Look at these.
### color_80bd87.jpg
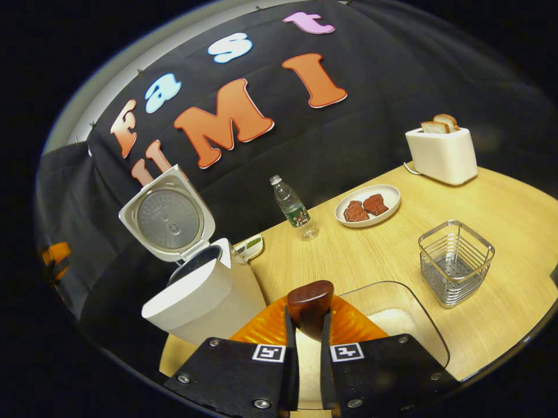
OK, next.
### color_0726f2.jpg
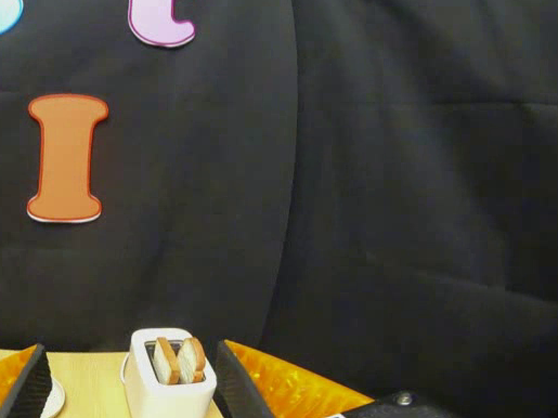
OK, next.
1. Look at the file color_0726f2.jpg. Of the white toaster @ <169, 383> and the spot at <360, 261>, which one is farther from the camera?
the spot at <360, 261>
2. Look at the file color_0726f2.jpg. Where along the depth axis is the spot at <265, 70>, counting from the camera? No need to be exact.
781 mm
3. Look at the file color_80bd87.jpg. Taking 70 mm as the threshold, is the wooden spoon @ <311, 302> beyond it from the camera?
yep
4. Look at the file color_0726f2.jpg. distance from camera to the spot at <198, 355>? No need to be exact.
474 mm
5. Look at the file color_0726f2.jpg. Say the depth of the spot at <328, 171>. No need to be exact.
777 mm
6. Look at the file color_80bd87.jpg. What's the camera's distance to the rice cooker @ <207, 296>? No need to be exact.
228 mm
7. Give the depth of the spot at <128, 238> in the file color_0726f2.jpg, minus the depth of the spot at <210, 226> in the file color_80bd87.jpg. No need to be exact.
199 mm
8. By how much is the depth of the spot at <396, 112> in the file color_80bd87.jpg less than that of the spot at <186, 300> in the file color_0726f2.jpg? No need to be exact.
257 mm
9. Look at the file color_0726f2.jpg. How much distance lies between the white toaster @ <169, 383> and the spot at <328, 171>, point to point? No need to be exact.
570 mm
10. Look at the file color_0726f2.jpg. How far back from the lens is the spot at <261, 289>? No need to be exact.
875 mm
